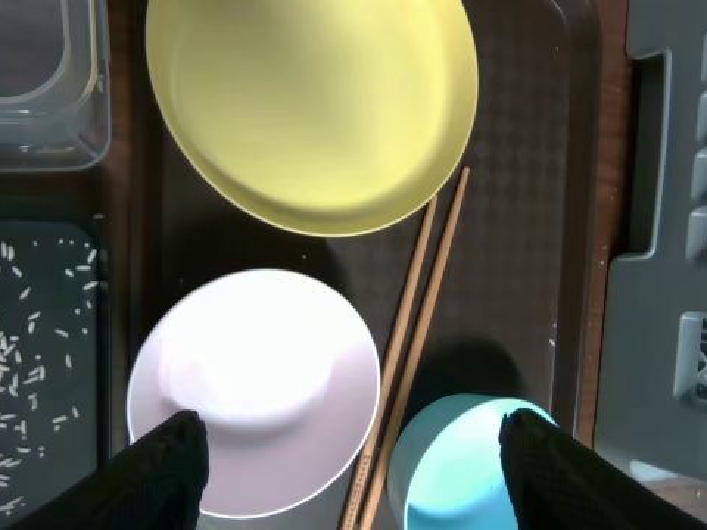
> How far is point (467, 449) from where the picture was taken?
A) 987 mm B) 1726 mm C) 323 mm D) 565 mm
C)
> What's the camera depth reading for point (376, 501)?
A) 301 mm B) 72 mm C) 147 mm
A)
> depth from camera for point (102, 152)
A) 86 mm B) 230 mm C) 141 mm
B)
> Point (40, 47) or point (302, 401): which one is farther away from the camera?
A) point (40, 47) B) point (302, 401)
B)
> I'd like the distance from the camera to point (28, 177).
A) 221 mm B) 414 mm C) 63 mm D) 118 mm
A)
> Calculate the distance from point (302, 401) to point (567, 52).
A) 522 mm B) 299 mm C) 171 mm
B)
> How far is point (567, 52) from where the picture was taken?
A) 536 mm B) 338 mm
B)
